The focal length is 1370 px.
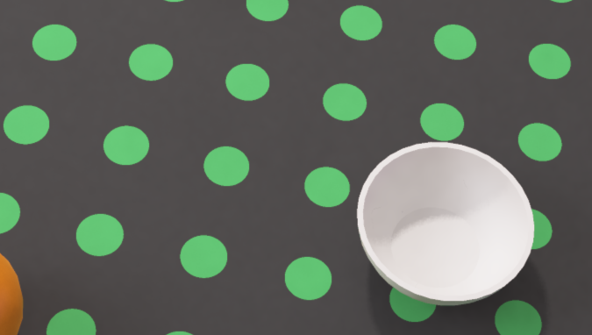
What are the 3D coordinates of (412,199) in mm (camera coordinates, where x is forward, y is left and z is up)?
(765, -65, -18)

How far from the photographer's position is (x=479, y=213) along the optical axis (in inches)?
30.03

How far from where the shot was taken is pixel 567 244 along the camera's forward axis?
30.26 inches

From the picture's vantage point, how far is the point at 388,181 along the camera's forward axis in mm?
752

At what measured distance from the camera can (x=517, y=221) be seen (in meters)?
0.742

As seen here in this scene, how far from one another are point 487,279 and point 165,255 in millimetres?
175

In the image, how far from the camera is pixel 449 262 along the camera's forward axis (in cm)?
75.3

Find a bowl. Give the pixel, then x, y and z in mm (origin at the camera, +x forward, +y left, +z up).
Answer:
(445, 223), at (764, -83, -31)

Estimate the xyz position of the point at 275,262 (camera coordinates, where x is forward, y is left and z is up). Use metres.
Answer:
(0.749, 0.011, -0.052)

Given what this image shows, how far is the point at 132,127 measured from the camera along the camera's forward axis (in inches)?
30.85

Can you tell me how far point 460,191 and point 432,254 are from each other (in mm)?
40

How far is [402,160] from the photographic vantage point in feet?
2.457

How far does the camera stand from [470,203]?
76.5 centimetres

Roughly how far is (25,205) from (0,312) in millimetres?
103

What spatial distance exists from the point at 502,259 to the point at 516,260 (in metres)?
0.016
